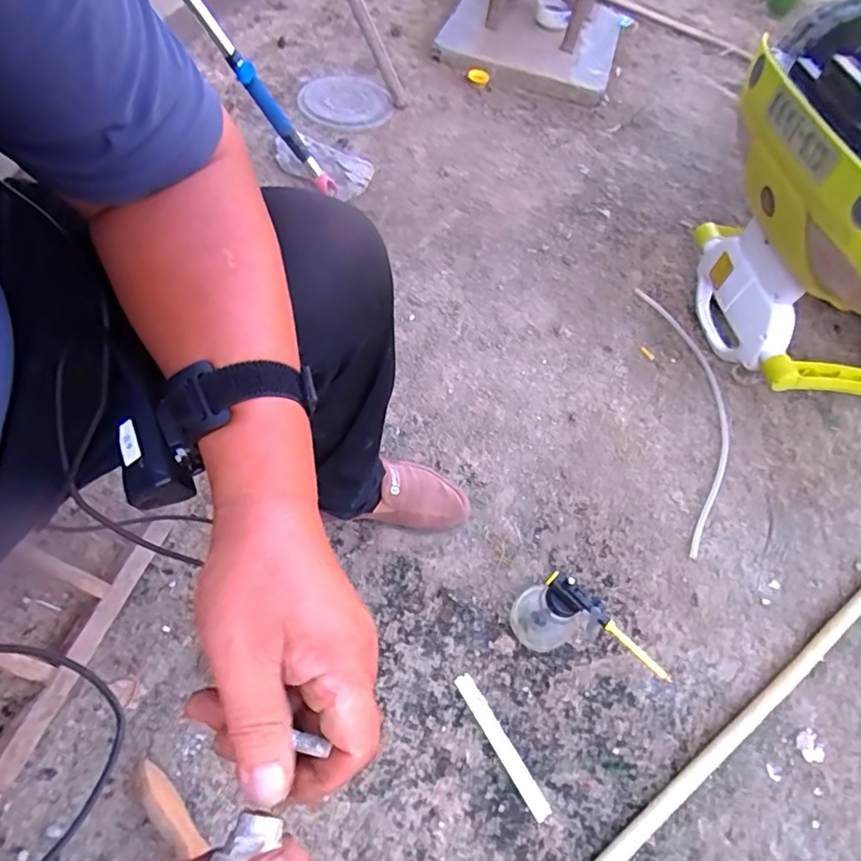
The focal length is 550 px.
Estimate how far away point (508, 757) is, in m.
0.669
